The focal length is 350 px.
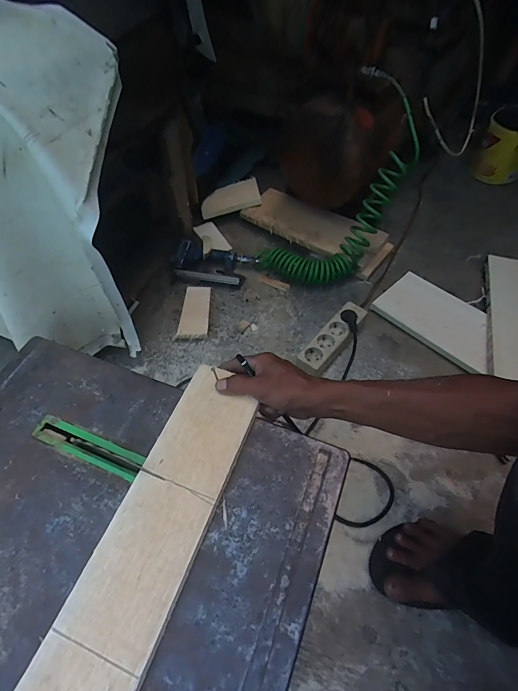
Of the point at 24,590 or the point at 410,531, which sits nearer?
the point at 24,590

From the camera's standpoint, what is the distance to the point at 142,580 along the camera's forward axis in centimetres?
34.5

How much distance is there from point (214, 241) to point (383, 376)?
577mm

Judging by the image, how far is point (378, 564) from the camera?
1.743 ft

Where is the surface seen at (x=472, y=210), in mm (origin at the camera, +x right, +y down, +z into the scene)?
(579, -367, 961)

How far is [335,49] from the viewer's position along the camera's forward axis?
26.67 inches

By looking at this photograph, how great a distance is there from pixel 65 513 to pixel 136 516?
0.300 ft

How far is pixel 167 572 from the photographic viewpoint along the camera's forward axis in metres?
0.35

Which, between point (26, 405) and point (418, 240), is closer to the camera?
point (26, 405)

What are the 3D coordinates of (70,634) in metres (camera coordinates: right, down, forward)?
(-0.172, 0.264, 0.322)

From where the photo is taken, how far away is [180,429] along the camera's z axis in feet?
1.41

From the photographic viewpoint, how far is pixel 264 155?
43.94 inches

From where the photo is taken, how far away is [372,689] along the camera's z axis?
0.47 m

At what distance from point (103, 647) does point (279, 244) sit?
2.864ft

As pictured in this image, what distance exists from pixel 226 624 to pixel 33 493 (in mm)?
263

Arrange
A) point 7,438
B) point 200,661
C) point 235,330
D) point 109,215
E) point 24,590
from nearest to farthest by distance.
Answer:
point 200,661 → point 24,590 → point 7,438 → point 235,330 → point 109,215

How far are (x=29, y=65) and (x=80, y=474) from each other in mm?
499

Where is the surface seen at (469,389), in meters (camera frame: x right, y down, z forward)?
(0.230, 0.048, 0.387)

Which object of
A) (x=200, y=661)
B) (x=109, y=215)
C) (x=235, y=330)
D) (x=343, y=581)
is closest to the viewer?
(x=200, y=661)

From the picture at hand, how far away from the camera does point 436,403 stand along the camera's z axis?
39.2 cm

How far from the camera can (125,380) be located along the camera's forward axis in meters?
0.49

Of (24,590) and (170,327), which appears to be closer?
(24,590)

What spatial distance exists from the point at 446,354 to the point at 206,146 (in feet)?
2.98
